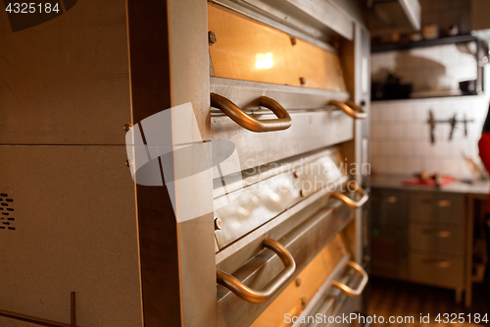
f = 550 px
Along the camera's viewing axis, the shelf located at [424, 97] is 4.7 m out.
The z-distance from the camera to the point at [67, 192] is 1.9 m.
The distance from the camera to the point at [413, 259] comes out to 4.5 m.
